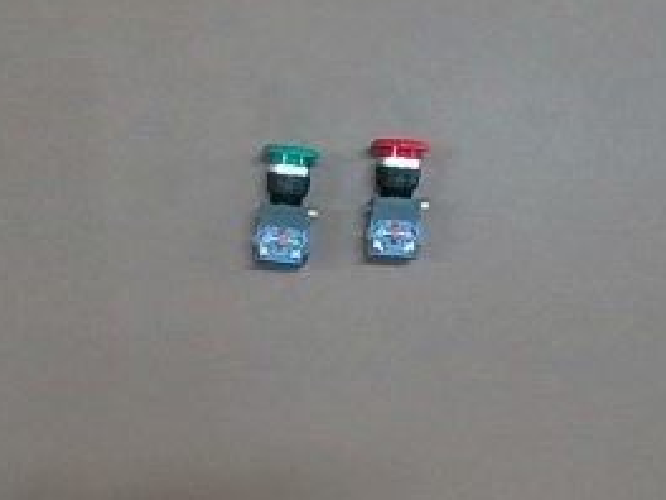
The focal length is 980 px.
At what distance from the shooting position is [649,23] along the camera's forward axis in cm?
68.7

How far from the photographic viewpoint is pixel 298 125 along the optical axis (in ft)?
2.246

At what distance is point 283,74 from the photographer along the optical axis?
685 mm

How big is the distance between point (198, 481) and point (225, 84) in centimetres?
27.5

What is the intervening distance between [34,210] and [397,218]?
0.822 feet

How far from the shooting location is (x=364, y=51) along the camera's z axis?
686mm

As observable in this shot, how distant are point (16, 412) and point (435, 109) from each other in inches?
14.16

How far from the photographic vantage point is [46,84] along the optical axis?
683 millimetres

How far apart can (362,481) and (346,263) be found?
0.503 feet

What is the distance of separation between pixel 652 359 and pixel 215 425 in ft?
1.015

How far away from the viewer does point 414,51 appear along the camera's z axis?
2.250 ft

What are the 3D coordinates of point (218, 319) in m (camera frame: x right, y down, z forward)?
(-0.080, 0.049, 0.681)

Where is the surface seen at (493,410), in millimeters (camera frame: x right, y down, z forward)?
(112, 113, 681)

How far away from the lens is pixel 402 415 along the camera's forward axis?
0.680 metres

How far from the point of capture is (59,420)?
0.678 m

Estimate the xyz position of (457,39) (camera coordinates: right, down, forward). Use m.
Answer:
(0.084, -0.140, 0.686)

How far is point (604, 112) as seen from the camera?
26.99 inches

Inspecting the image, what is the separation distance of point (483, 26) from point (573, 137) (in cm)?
9.7
